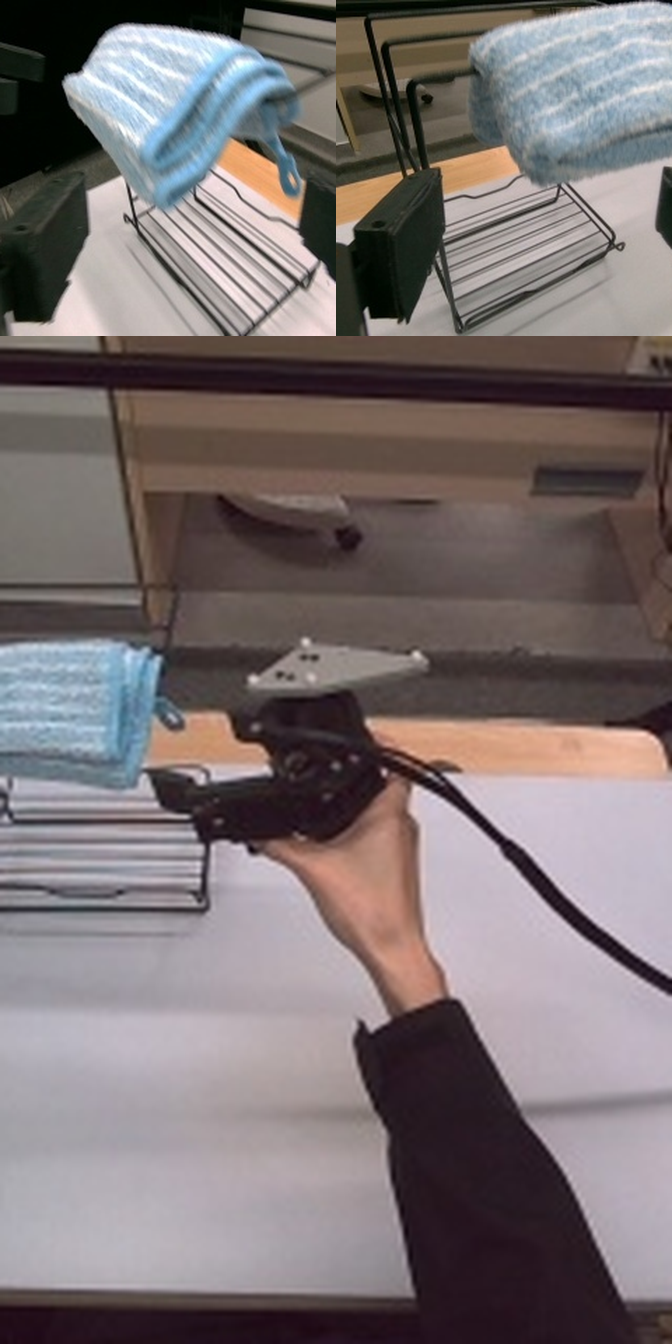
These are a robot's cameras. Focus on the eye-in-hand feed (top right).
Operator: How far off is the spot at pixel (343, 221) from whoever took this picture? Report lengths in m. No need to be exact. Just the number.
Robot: 0.42
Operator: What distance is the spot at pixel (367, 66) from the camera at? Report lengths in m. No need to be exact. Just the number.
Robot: 1.28
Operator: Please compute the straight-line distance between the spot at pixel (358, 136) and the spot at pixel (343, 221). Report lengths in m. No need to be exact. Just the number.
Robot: 1.27
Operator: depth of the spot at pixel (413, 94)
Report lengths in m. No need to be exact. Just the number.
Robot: 0.14
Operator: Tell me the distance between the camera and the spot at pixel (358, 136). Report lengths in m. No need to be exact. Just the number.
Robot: 1.56
